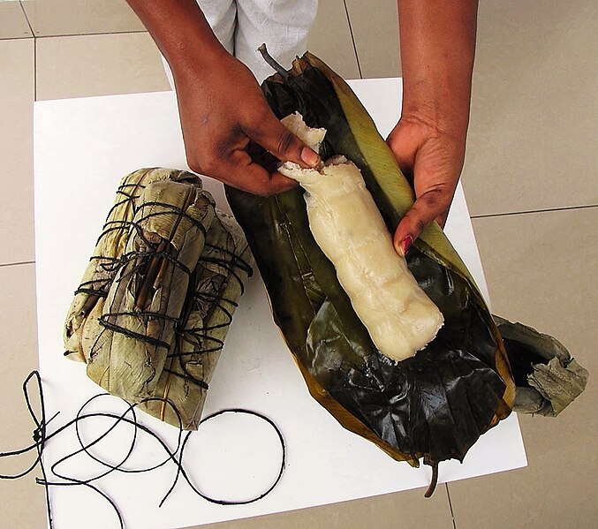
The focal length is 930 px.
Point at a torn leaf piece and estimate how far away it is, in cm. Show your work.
Position in the image: (541, 370)
Edge pixels: (497, 316), (565, 407)
Apparent span = √((565 - 497)² + (407 - 316)²) = 114 px
True span ≈ 10.2 cm
Depth = focal length · true span / apparent span = 930 · 10.2 / 114 = 83.2 cm
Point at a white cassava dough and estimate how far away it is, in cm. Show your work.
Position in the image: (363, 253)
Edge pixels: (289, 117), (416, 351)
Apparent span = √((416 - 289)² + (351 - 117)²) = 266 px
True span ≈ 21.5 cm
Depth = focal length · true span / apparent span = 930 · 21.5 / 266 = 75.2 cm
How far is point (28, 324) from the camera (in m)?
1.20
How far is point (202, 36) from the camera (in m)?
0.72
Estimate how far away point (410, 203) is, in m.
0.78
